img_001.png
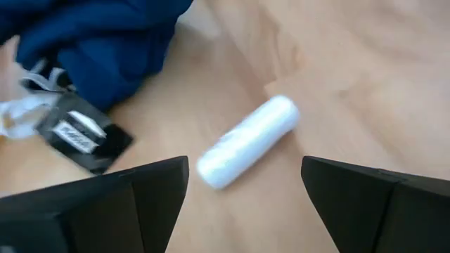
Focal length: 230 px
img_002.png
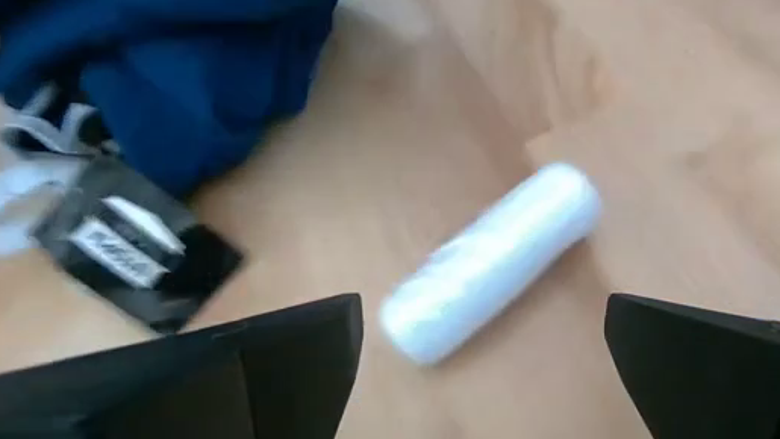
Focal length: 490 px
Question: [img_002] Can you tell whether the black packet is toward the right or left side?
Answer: Left.

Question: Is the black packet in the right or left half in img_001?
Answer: Left.

